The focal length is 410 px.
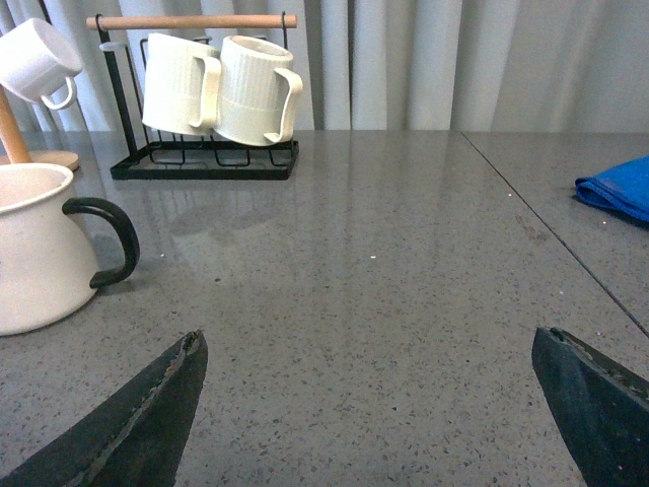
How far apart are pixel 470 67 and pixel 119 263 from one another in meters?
0.61

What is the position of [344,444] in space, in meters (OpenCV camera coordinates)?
(0.009, 0.094, 0.191)

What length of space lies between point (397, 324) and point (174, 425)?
0.20 metres

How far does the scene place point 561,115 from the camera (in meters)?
0.70

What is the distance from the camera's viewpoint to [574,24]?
2.073 feet

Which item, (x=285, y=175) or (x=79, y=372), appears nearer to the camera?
(x=79, y=372)

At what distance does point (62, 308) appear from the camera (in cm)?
26.2

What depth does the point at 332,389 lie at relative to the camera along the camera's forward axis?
21.9 centimetres

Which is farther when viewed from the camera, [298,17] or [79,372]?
[298,17]

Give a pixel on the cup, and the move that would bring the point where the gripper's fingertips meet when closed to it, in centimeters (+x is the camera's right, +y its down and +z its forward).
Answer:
(35, 250), offset (-17.9, -2.2, 13.7)

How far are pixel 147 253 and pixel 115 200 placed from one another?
14.4 cm

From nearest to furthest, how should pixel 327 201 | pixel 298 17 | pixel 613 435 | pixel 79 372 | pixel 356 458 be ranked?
pixel 613 435
pixel 356 458
pixel 79 372
pixel 327 201
pixel 298 17

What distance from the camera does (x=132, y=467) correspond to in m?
0.07

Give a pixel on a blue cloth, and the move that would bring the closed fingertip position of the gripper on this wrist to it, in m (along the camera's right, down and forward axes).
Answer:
(619,188), offset (0.284, -0.082, 0.296)

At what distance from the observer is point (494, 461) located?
0.18 metres

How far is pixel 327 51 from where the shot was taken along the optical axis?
26.29 inches

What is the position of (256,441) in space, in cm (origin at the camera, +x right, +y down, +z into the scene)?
(-3.3, 9.3, 19.3)

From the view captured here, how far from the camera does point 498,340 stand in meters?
0.25

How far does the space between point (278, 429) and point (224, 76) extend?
0.36m
